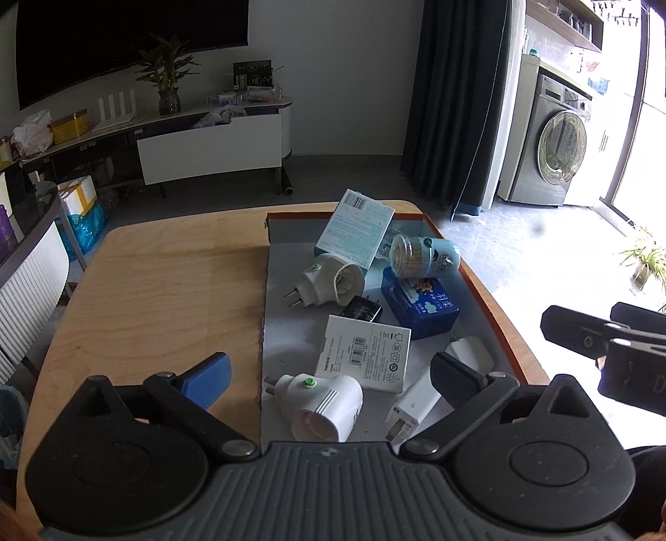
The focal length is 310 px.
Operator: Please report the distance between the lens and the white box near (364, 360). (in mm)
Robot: 241 mm
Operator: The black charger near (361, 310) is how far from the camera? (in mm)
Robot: 296 mm
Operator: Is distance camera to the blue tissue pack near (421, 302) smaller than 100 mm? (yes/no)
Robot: no
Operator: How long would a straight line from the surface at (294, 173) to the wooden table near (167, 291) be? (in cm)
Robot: 131.7 cm
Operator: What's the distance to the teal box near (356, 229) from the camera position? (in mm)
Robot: 352 mm
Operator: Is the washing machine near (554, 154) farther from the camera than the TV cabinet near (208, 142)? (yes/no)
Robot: yes
